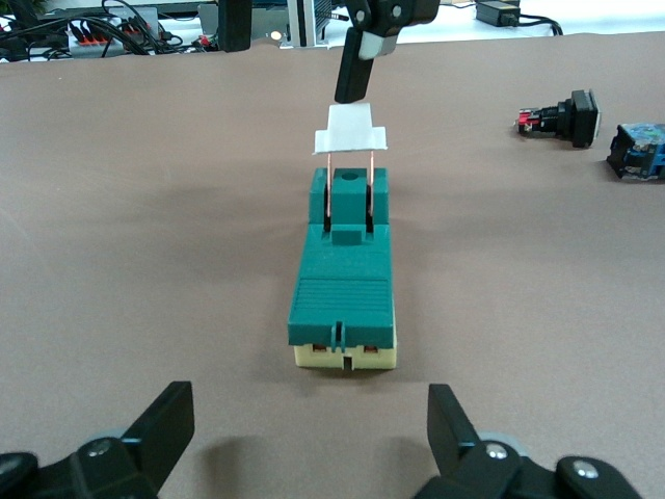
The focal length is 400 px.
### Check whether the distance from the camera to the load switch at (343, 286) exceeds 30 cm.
No.

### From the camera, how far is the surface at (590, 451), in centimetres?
14.6 cm.

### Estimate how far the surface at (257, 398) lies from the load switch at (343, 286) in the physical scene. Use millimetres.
60 mm.

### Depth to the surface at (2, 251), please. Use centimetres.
26.1 cm.

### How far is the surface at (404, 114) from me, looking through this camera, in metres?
0.418 m.

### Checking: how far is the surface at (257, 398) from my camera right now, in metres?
0.170 m.

